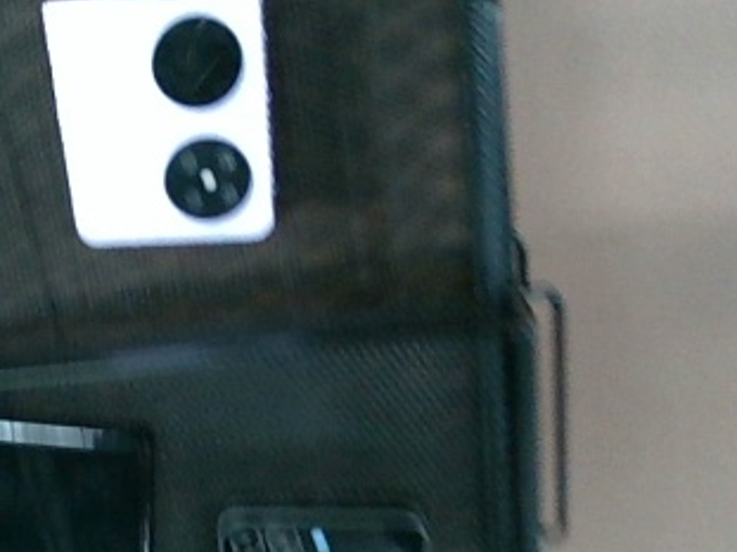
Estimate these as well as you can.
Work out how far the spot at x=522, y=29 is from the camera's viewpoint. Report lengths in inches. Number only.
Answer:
15.6
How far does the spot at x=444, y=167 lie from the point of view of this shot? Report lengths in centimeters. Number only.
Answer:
41.1
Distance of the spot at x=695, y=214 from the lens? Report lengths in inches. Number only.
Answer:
16.6
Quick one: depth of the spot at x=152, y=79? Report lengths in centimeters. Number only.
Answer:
32.9
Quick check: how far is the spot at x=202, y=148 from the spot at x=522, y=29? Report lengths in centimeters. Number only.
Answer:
14.4
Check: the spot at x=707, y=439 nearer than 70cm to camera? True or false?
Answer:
true
